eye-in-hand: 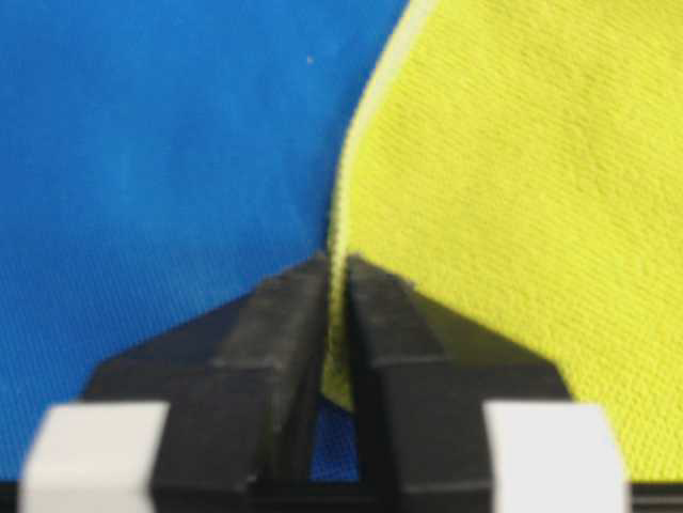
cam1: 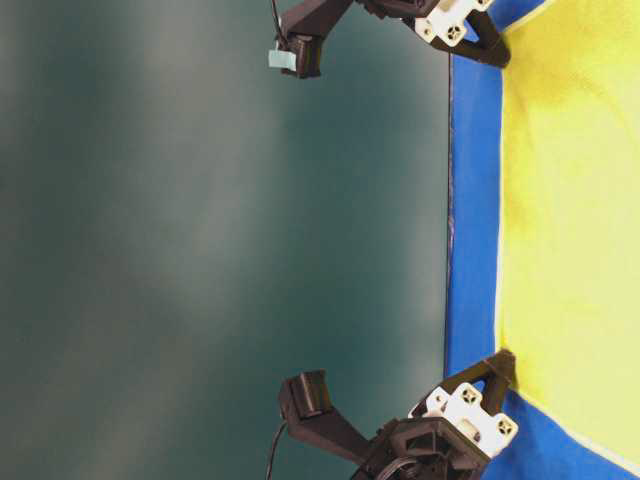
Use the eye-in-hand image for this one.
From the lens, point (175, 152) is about 16.2cm away.
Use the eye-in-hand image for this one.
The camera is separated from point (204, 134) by 16.3cm.
